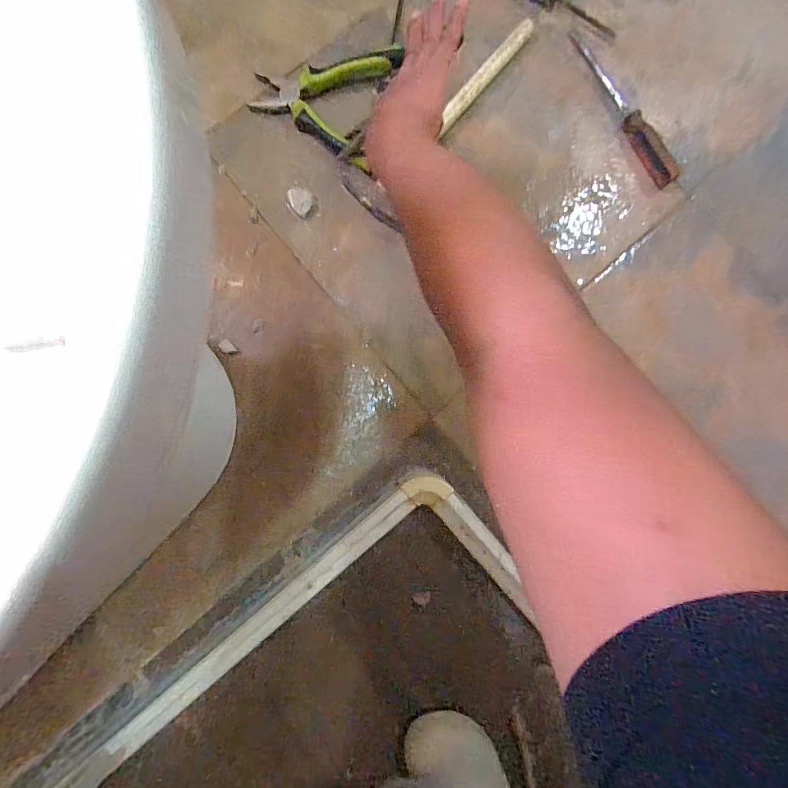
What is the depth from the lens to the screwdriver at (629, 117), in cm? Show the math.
Opposite edges: (576, 34), (669, 185)
Real size across the view ≈ 23.0 cm
Size in the image = √((669 − 576)² + (185 − 34)²) = 177 px
Focal length ≈ 410 px
Depth = focal length × real size ÷ size in the image = 410 × 23.0 ÷ 177 = 53.3 cm
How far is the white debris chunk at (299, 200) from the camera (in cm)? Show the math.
Opposite edges: (301, 187), (301, 218)
Real size across the view ≈ 3.9 cm
Size in the image = 218 − 187 = 31 px
Depth = focal length × real size ÷ size in the image = 410 × 3.9 ÷ 31 = 51.6 cm
